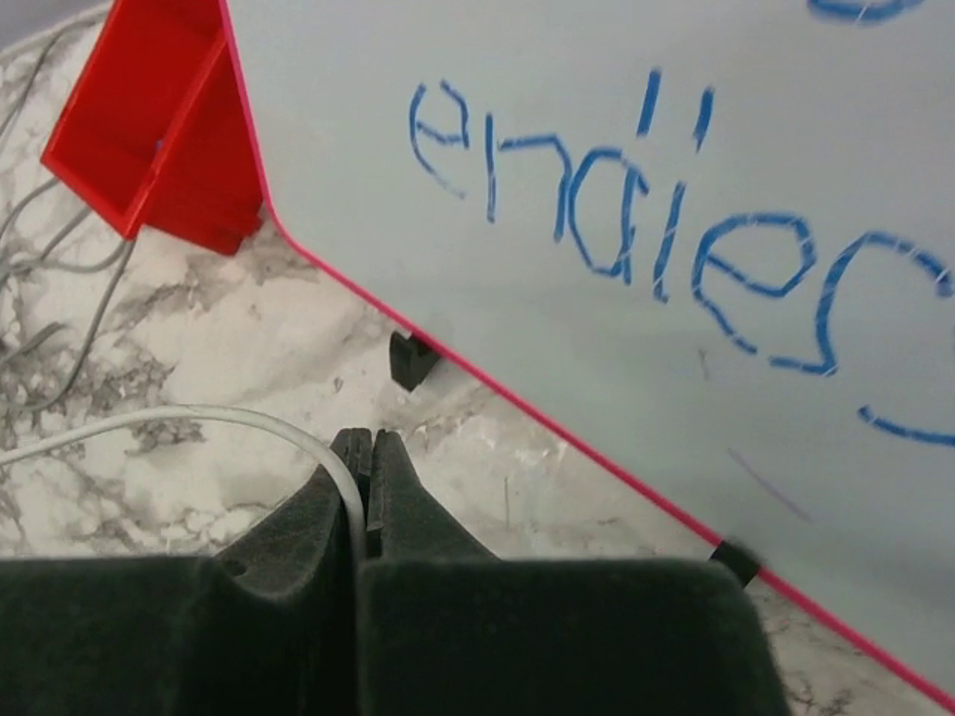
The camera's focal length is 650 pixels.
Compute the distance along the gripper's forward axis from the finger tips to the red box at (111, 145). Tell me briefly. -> The red box at (111, 145) is 29.2cm ahead.
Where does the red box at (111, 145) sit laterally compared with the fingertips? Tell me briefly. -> It comes to 17.9cm to the left.
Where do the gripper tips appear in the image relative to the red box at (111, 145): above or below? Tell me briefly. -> In the image, the gripper tips are below the red box at (111, 145).
